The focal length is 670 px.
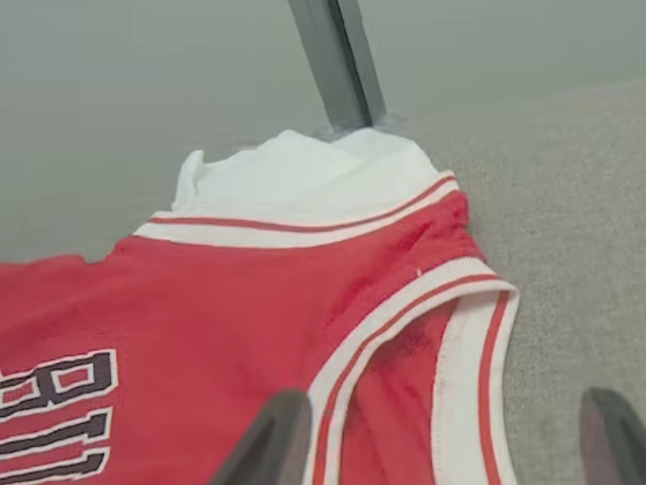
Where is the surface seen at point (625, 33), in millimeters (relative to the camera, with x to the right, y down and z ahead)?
(305, -215, 677)

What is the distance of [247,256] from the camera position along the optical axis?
29.7cm

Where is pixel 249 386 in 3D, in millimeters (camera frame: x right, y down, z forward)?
(-26, 50, 231)

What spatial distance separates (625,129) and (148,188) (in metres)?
0.280

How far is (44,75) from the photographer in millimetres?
824

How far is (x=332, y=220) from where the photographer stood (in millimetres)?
302

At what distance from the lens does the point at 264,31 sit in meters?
0.755

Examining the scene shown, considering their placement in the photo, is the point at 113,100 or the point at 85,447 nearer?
the point at 85,447

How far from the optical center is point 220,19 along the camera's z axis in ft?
2.477

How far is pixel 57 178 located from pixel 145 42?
222 millimetres

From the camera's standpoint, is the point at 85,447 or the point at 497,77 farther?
the point at 497,77

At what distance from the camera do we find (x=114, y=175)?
87.7 cm

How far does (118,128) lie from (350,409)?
2.316 feet

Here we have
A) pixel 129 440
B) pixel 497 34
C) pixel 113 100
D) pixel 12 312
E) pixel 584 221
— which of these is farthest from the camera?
pixel 113 100

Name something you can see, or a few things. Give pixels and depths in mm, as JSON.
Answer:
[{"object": "garment", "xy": [107, 347], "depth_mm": 270}]

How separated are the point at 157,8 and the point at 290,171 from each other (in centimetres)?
47.9

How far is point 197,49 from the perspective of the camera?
0.777 metres

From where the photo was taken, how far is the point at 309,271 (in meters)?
0.277
